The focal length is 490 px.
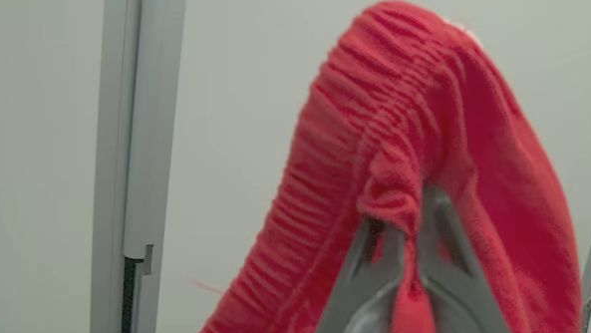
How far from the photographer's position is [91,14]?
0.502 m

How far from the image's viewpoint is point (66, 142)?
1.732ft

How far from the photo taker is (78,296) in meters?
0.572

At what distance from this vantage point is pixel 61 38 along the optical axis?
500mm

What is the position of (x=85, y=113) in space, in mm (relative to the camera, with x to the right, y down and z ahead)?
(-195, -51, 525)

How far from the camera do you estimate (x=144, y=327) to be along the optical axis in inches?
23.57

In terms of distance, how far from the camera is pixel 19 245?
53.6 cm

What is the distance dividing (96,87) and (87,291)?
0.215 m

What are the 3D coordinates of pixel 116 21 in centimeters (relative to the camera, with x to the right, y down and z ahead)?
(-16.3, -13.6, 50.7)

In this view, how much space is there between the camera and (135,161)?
547mm

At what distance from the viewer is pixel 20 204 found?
527 millimetres

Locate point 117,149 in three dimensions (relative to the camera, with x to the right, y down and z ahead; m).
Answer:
(-0.172, -0.017, 0.543)

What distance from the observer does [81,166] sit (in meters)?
0.538
